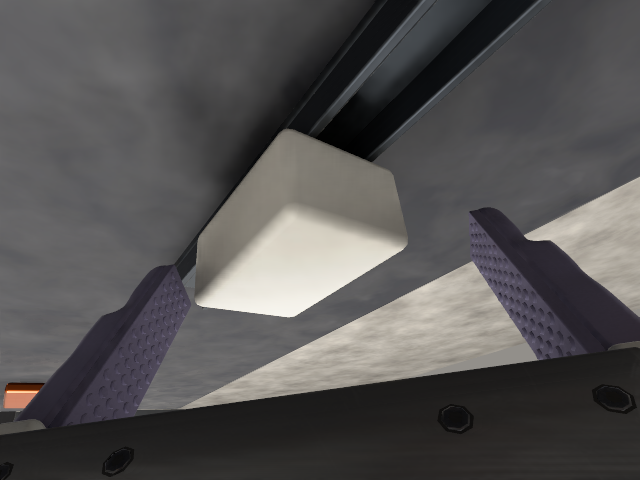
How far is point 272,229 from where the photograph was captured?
0.393 feet

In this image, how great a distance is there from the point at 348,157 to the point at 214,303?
0.08 m

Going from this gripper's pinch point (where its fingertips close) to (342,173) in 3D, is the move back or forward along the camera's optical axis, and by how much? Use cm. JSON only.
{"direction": "back", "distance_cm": 2.1}

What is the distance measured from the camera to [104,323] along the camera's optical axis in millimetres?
123

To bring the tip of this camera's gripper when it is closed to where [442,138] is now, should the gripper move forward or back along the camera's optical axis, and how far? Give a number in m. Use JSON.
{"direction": "forward", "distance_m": 0.019}

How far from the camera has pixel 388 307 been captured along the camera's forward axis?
2736 mm

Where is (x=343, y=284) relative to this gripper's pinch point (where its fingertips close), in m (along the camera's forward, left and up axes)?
(0.006, -0.009, -0.010)

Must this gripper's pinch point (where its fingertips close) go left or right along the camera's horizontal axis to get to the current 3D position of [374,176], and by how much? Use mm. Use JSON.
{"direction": "right", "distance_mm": 19}

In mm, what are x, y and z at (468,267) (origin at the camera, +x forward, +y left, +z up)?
(2269, -847, -157)

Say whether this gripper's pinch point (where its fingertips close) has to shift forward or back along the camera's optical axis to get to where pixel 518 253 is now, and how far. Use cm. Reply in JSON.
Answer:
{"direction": "back", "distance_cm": 4.1}

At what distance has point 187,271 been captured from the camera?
0.22 m

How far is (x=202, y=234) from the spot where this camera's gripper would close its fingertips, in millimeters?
56

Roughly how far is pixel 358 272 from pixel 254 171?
53mm

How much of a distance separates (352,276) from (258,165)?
0.05 meters

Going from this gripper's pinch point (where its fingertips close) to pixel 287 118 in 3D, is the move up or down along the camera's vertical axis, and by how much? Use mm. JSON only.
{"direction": "up", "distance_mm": 54}

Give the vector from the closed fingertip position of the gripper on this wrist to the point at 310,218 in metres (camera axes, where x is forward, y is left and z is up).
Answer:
(-0.037, 0.003, 0.014)

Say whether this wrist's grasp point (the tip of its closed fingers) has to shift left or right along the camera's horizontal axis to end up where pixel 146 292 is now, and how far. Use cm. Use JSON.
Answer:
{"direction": "left", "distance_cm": 6.0}

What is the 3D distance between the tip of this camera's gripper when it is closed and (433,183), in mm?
82

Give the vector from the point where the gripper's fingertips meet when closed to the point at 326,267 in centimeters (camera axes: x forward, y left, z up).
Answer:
(-0.9, -0.2, -0.2)

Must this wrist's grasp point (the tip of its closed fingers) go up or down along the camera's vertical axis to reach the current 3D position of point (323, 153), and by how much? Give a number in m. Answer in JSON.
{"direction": "up", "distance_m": 0.036}
